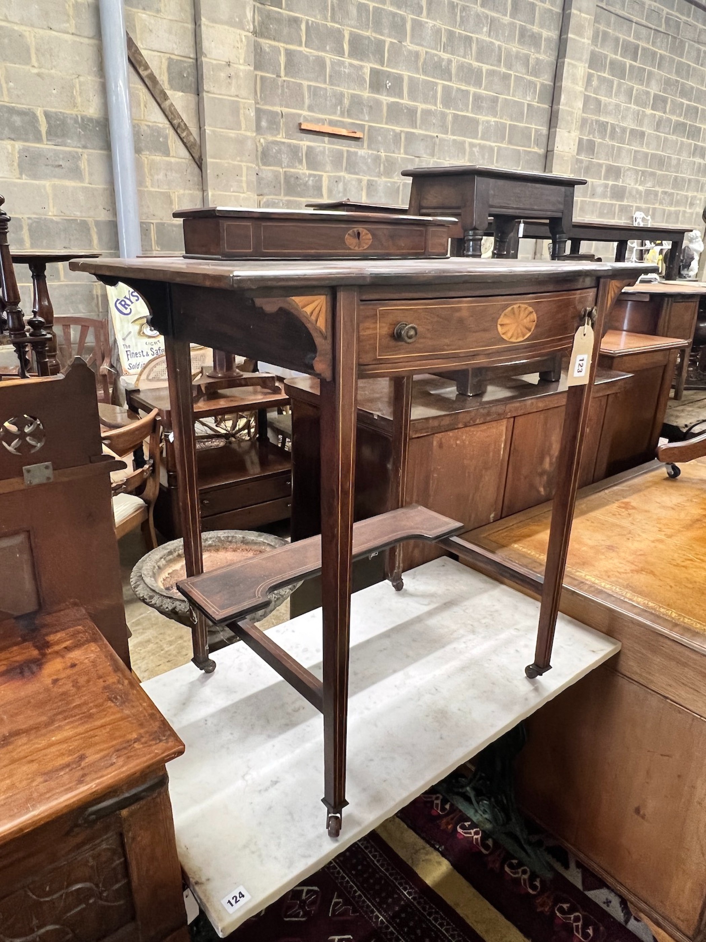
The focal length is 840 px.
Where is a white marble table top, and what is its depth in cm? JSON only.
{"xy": [392, 727], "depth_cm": 142.8}
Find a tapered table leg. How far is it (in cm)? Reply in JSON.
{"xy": [339, 548], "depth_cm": 113.7}
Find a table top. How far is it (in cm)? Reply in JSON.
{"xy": [348, 270], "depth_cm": 102.2}
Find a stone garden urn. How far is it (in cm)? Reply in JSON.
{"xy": [214, 555], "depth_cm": 206.9}
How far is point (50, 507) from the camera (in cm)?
127.8
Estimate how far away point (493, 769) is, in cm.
178.0
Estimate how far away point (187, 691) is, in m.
1.510
